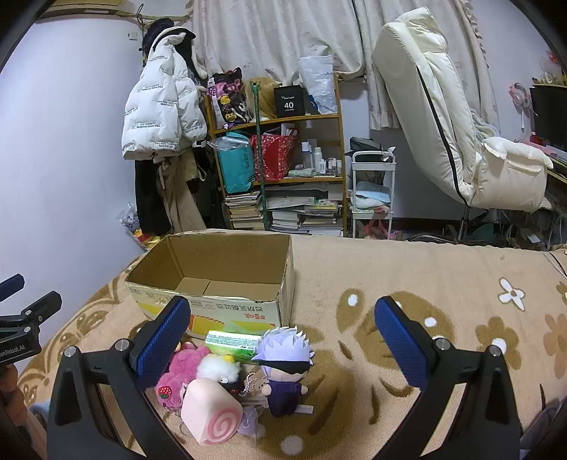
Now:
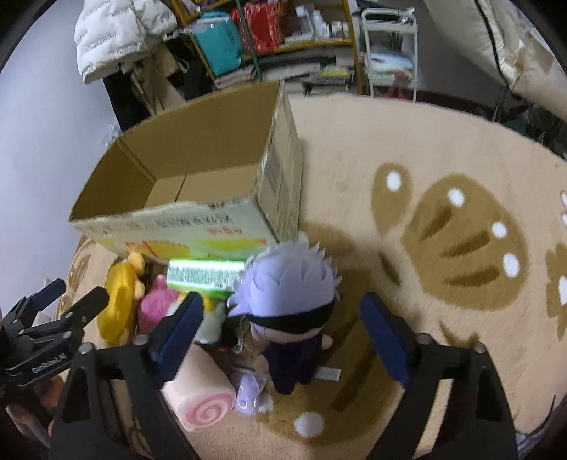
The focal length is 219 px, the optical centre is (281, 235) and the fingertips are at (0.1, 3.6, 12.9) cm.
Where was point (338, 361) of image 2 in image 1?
[312, 401]
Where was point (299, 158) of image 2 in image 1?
[293, 284]
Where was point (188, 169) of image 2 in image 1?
[213, 276]
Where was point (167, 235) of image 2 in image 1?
[217, 313]
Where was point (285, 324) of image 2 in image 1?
[283, 367]
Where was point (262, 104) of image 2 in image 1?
[279, 250]
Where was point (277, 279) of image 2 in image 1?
[280, 343]
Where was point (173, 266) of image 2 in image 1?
[212, 334]
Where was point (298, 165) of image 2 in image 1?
[292, 288]
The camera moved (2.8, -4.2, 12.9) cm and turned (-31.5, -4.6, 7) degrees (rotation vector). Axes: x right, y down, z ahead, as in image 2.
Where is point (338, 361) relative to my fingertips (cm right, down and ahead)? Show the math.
Match in image 1: (312, 401)
Lens distortion: too large to triangulate
Estimated depth ~ 14.9 cm
Right of the camera ~ 4.5 cm
Down from the camera ~ 10.0 cm
From the fingertips = (right, down, depth) - fingertips = (4.5, 10.0, 14.9) - (0.1, 3.6, 12.9) = (4.4, 6.4, 2.0) cm
Between the fingers? no
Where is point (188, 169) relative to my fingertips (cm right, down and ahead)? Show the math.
Match in image 1: (213, 276)
Lens distortion: too large to triangulate
Estimated depth ~ 28.5 cm
Right of the camera ~ -13.4 cm
Down from the camera ~ -9.5 cm
From the fingertips = (right, down, depth) - fingertips = (-13.4, -9.5, 28.5) - (0.1, 3.6, 12.9) = (-13.5, -13.1, 15.6) cm
Between the fingers? no
